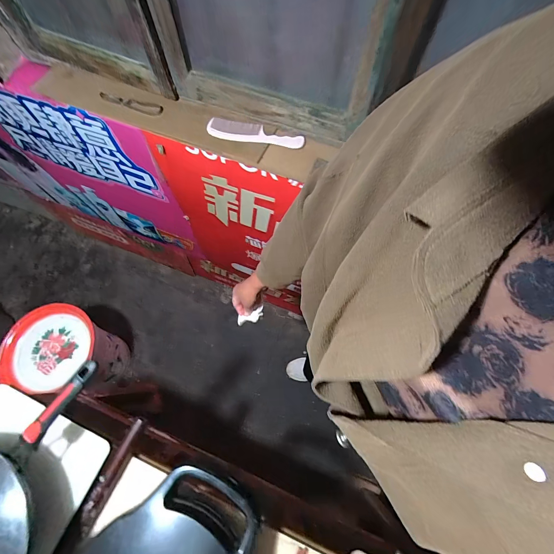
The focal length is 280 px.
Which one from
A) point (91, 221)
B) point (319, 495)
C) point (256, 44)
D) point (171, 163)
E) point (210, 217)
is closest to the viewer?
point (256, 44)

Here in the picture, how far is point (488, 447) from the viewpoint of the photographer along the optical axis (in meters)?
0.176

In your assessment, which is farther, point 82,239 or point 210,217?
point 82,239

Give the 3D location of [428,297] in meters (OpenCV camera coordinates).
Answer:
(0.088, 0.012, 0.160)

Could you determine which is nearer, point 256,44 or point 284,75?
point 256,44

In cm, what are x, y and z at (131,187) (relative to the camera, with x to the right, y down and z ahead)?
(-46.6, -28.7, 88.0)

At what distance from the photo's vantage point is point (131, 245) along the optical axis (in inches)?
56.28

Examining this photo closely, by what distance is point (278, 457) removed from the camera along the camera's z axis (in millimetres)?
1163

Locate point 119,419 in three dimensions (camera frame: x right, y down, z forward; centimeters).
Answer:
(-44.2, 40.1, 77.2)

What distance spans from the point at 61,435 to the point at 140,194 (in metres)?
0.682

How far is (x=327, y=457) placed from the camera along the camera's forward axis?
1174mm

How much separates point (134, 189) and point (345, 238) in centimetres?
82.5

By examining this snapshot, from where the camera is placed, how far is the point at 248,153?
22.67 inches

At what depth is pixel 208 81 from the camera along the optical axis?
1.900 ft

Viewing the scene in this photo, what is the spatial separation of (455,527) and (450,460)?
7.7 centimetres

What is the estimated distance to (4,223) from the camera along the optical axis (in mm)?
1617

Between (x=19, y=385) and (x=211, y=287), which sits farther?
(x=211, y=287)

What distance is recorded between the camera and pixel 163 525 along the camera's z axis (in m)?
0.436

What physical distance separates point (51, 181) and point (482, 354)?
145.5 cm

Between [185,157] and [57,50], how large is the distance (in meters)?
0.399

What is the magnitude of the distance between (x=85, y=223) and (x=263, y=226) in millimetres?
1184

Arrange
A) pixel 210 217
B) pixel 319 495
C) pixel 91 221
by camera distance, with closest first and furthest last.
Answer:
pixel 210 217, pixel 319 495, pixel 91 221

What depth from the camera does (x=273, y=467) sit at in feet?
3.754
